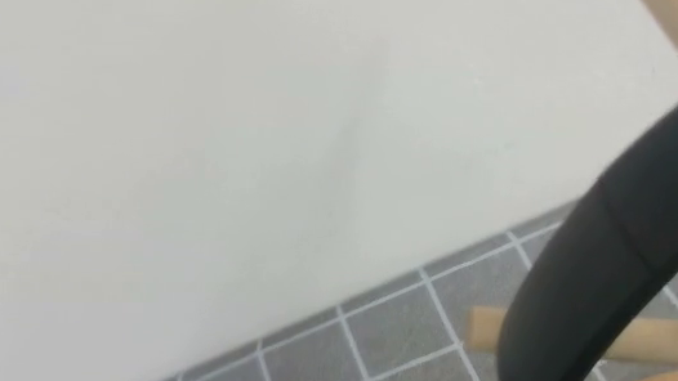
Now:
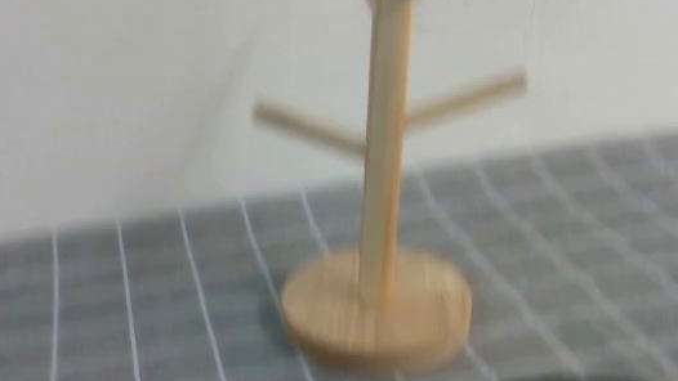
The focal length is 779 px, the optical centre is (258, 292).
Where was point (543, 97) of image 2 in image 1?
out of view
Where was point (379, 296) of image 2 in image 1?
out of view
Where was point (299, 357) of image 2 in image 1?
out of view
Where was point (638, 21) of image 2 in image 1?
out of view
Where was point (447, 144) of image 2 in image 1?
out of view
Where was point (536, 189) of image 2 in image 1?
out of view
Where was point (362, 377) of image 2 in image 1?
out of view
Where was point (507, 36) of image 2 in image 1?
out of view
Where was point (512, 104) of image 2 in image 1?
out of view
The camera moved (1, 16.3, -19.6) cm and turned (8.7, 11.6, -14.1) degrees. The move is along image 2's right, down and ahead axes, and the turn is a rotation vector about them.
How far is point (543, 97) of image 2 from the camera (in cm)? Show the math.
In image 1: out of view, so can't triangulate
Depth ≈ 54.9 cm
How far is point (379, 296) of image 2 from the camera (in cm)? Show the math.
In image 1: out of view, so can't triangulate
Depth ≈ 39.8 cm
